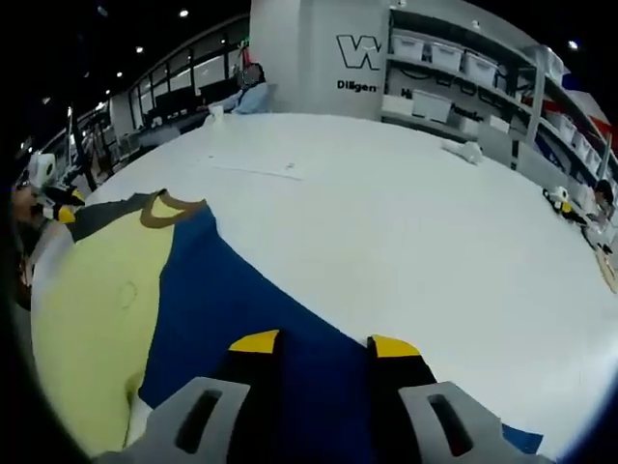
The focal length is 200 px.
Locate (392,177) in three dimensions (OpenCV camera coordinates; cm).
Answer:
(11.5, -10.1, 29.9)

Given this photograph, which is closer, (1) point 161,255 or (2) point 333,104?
(1) point 161,255

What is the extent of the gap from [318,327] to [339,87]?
8.466 ft

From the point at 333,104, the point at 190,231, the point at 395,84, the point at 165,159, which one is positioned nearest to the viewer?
the point at 190,231

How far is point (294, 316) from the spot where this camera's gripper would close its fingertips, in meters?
0.03

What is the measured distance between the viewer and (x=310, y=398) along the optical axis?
0.305 feet

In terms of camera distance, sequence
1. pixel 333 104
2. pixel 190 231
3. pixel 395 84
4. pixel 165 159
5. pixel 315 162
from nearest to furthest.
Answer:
1. pixel 190 231
2. pixel 315 162
3. pixel 165 159
4. pixel 395 84
5. pixel 333 104

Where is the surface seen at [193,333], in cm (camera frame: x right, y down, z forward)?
(-8.9, 6.5, 11.3)

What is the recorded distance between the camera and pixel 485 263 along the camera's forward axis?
0.556 ft

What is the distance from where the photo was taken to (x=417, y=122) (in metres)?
1.41

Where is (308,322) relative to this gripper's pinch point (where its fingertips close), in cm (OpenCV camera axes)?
(-1.9, -0.1, 0.3)

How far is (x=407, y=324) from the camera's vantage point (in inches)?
5.07

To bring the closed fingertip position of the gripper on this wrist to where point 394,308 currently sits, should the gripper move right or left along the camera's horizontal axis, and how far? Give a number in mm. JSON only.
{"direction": "right", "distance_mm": 44}

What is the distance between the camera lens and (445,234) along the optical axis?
202 millimetres

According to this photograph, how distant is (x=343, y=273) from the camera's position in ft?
0.53

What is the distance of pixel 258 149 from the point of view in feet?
1.27

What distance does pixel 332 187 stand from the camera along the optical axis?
264 mm

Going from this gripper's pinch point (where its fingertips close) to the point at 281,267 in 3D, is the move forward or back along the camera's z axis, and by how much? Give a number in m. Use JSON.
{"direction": "forward", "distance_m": 0.038}

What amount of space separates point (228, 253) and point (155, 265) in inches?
3.26

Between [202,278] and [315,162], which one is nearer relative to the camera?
[202,278]

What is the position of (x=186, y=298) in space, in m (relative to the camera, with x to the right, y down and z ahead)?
(-0.106, 0.045, 0.133)

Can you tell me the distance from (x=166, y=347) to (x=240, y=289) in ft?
0.25

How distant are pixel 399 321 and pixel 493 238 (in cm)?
19.9

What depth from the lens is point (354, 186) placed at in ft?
0.88

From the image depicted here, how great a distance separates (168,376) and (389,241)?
0.22 metres

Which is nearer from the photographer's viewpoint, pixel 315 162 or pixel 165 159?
pixel 315 162
